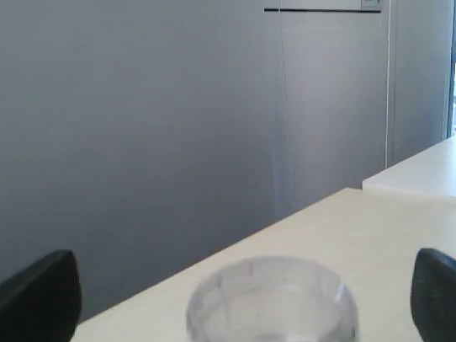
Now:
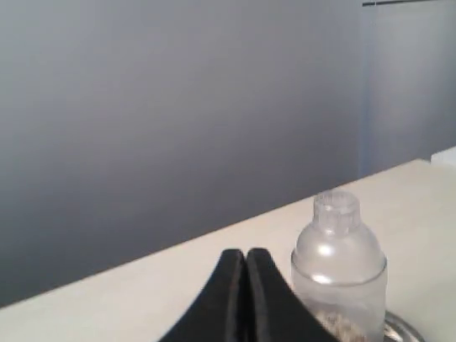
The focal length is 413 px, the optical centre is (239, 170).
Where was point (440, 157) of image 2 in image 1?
[371, 182]
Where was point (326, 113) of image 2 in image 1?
[233, 137]
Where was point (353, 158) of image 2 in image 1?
[269, 191]
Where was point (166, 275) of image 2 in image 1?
out of view
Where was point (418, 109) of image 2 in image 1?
[332, 132]
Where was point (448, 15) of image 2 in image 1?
[352, 30]
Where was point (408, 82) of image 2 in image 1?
[320, 102]
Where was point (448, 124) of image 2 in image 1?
[362, 148]
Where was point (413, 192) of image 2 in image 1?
[354, 226]
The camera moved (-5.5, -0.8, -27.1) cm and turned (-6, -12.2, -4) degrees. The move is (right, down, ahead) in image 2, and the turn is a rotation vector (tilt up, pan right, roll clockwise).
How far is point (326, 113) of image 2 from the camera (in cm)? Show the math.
Same point in image 1: (233, 137)
Lens distortion: small
Corrected for the turn = (233, 137) rotated by (6, 12.2, 4) degrees = (327, 94)
Shift in y = 94 - 113 = -19 px
Pixels from centre = 94 - 170 = -76 px
Depth = (focal length * move down - pixels from centre * move ahead) / shift = (413 * (-0.8) - (-76) * (-27.1)) / (-19) = (-330.4 - 2059.6) / (-19) = -2390 / (-19) = 125.8 cm
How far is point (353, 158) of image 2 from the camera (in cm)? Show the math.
Same point in image 1: (269, 191)
Lens distortion: small
Corrected for the turn = (269, 191) rotated by (6, 12.2, 4) degrees = (360, 153)
Shift in x = 360 - 353 = 7 px, too small to triangulate
Estimated depth ≈ 139.2 cm
